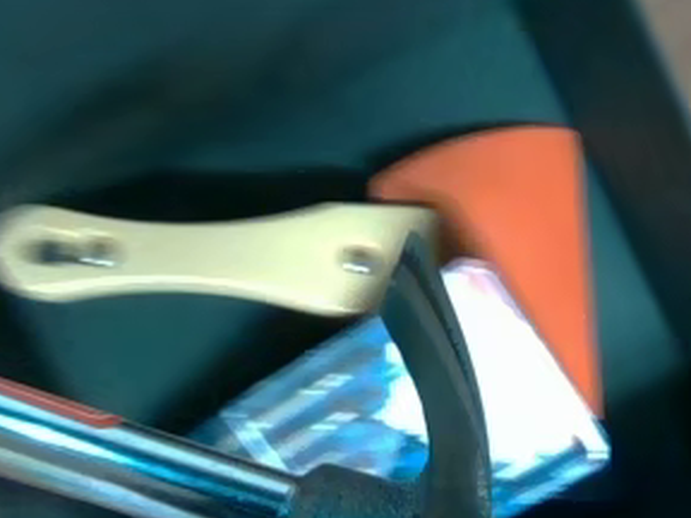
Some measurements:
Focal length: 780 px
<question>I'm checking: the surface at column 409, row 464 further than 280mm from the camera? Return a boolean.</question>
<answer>false</answer>
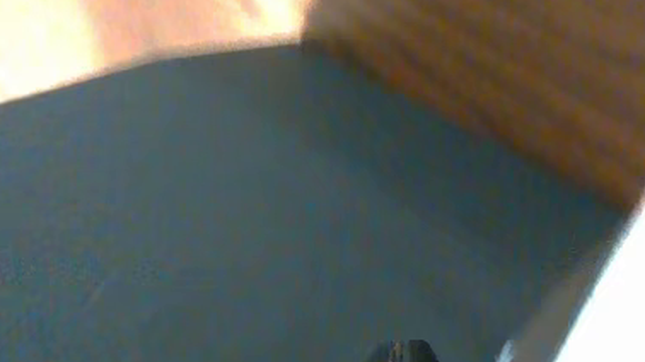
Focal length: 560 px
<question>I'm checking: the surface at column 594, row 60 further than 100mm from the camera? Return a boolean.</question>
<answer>true</answer>
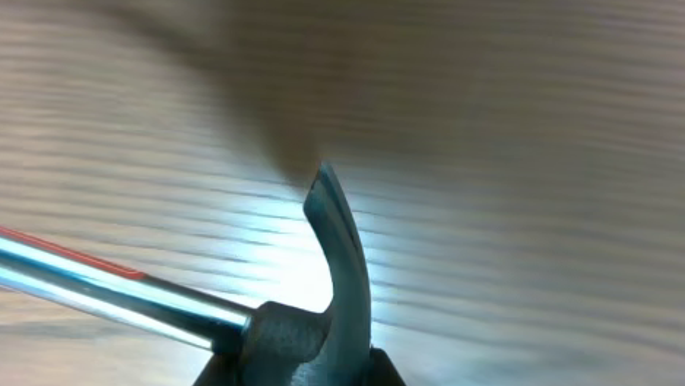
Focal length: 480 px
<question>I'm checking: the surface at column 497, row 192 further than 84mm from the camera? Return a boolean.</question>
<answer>true</answer>
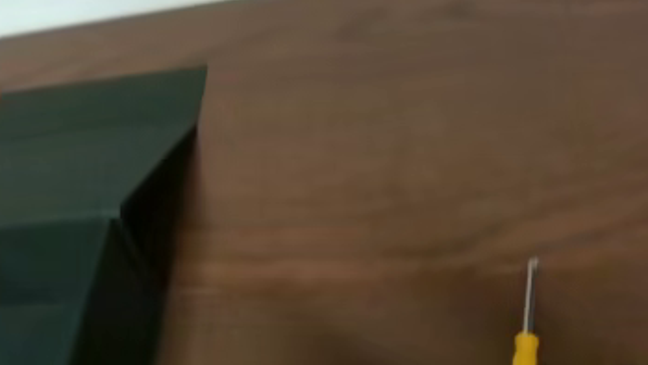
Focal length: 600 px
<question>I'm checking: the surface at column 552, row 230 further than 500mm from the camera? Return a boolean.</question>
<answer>false</answer>
